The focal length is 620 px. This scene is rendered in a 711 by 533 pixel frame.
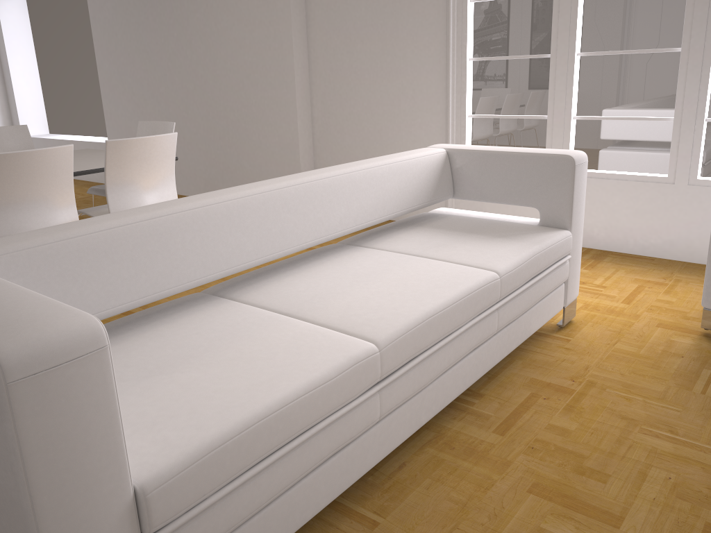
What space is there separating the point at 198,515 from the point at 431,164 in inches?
82.5

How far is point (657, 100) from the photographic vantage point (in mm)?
3855

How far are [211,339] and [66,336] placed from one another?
75 centimetres

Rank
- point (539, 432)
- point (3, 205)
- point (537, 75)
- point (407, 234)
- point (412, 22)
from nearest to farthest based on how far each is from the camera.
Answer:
point (539, 432)
point (407, 234)
point (3, 205)
point (537, 75)
point (412, 22)

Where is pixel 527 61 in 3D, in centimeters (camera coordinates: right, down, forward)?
(120, -134, 431)

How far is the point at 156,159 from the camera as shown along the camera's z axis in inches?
146

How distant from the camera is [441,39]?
4.62 m

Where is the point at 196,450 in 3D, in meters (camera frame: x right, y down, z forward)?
(-0.32, 0.40, 1.25)

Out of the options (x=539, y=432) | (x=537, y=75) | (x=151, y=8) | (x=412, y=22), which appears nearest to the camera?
(x=539, y=432)

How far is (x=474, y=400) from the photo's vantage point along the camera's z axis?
7.84 ft

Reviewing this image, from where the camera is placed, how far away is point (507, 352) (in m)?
2.46

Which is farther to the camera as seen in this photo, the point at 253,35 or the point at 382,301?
the point at 253,35

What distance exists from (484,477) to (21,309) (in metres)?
1.44

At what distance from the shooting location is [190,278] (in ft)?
6.33

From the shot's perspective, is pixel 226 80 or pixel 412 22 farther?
pixel 226 80

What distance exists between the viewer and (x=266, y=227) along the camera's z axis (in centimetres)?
217

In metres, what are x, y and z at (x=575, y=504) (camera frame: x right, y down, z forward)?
(0.65, 0.74, 1.80)

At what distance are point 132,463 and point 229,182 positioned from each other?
5.26 meters

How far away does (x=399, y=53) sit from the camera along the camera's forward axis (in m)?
4.87

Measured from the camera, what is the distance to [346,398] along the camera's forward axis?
1617 millimetres

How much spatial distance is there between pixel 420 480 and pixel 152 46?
5919 millimetres

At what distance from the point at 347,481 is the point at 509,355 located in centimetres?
127

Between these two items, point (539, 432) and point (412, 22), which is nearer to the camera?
point (539, 432)
